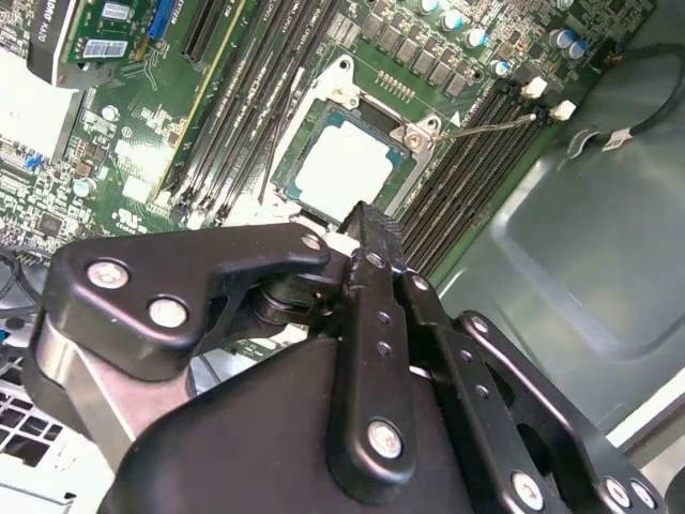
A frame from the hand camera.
Work out how far the spot at <404, 213> is from the camera's viewpoint. Use millimetres. Reply in plain English.
=> The range from the camera to the spot at <404, 213> is 250 millimeters.
Who is nearer to the camera, the spot at <124, 369> or the spot at <50, 444>? Reply in plain English.
=> Between the spot at <124, 369> and the spot at <50, 444>, the one more in the foreground is the spot at <124, 369>.
Report the depth value at the spot at <517, 153>. Use millimetres. Reply in plain English.
=> The range from the camera to the spot at <517, 153> is 238 millimeters.
Would the spot at <181, 194> be more than 570 millimeters from the camera in this shot?
=> No
So how far away from us is the spot at <380, 257> in this picture? Use millimetres. Reply in plain English.
=> The camera is separated from the spot at <380, 257> by 134 millimeters.
For this image, determine the depth of the spot at <100, 182>. Use millimetres. Reply in plain English.
=> Judging by eye, the spot at <100, 182> is 237 millimeters from the camera.
